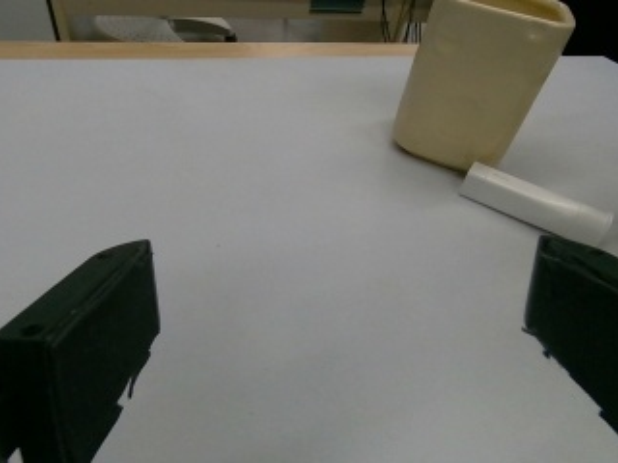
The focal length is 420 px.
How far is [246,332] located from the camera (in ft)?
0.618

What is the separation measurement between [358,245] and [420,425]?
10.2 centimetres

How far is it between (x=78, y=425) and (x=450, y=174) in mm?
297

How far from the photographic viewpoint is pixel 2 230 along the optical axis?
0.681 ft

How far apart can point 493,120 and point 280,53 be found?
291 mm

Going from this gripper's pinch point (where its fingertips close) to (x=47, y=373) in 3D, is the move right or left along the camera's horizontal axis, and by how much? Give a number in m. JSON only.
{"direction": "left", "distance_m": 0.043}

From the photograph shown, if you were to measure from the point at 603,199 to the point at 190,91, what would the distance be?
33.6 cm

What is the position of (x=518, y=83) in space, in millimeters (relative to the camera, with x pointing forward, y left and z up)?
(259, -128, 91)

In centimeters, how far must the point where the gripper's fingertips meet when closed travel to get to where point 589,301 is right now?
5.9

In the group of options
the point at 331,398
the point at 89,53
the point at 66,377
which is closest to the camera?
the point at 66,377

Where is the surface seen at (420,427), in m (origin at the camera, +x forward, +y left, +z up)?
(0.170, -0.045, -0.079)

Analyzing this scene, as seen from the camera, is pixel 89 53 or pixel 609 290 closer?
pixel 609 290

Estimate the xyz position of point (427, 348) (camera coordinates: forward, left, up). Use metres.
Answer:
(0.198, -0.056, -0.055)

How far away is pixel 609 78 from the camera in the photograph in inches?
21.39

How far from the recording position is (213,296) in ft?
0.657

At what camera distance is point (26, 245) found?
203 mm

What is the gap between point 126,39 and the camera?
1.615 metres

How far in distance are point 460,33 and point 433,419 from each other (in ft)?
0.711

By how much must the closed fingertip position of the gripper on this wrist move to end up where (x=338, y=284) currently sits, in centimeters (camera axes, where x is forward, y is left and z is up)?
(10.5, -0.9, -2.0)

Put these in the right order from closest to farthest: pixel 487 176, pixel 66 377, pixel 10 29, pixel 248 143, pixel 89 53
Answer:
pixel 66 377, pixel 487 176, pixel 248 143, pixel 89 53, pixel 10 29

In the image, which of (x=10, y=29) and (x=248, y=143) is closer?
(x=248, y=143)

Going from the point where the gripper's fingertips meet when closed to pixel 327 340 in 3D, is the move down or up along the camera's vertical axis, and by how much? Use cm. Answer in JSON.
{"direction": "down", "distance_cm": 4.2}

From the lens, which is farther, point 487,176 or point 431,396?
point 487,176

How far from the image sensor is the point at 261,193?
26.2 cm

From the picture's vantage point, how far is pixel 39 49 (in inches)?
15.80

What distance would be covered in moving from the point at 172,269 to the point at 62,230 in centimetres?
6.4

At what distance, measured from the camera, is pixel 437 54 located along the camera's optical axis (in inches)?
10.46
